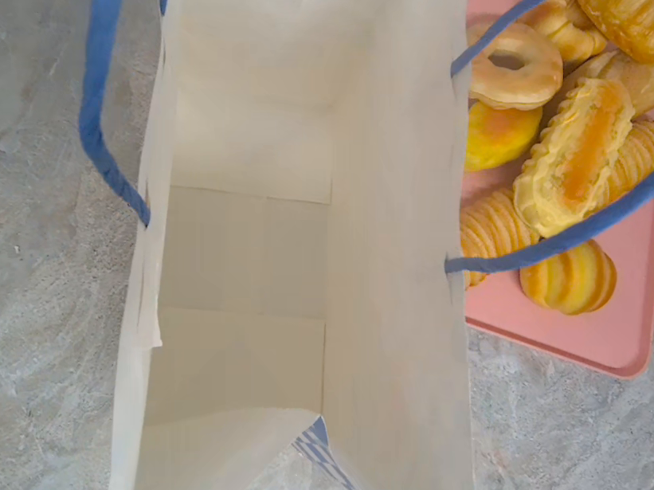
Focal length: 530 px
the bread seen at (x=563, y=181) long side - 0.148 meters
